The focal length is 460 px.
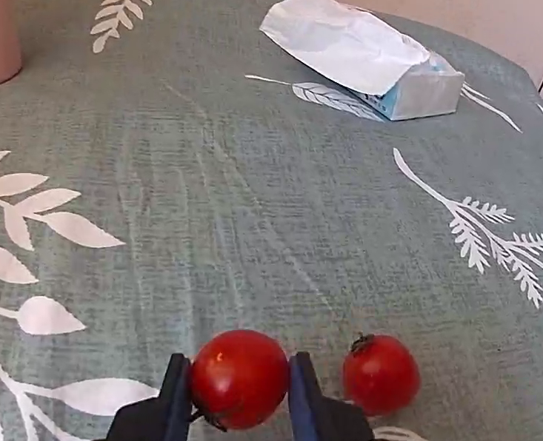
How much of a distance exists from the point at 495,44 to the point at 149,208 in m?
1.319

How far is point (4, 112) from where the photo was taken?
0.853 ft

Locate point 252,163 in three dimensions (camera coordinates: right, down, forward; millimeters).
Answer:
(-11, -34, 267)

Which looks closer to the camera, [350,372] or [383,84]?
[350,372]

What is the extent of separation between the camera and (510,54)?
1207 millimetres

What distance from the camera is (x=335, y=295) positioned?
0.669ft

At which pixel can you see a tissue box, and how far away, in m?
(393, 81), 0.309 m

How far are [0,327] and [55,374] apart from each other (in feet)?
0.111

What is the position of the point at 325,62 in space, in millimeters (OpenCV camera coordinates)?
(42, -121, 334)

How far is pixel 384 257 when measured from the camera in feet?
0.752

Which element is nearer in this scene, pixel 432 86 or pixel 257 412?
pixel 257 412

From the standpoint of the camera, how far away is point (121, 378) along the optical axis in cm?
15.2

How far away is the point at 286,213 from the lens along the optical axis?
240 millimetres

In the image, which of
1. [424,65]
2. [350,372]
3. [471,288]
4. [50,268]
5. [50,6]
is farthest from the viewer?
[50,6]

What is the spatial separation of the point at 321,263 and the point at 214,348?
10.9 centimetres

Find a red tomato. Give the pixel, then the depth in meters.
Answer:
(239, 378), 0.110 meters

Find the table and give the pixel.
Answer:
[171,177]

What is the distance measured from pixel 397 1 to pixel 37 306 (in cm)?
117.3

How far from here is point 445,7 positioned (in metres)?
1.092

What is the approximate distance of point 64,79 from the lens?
0.308m
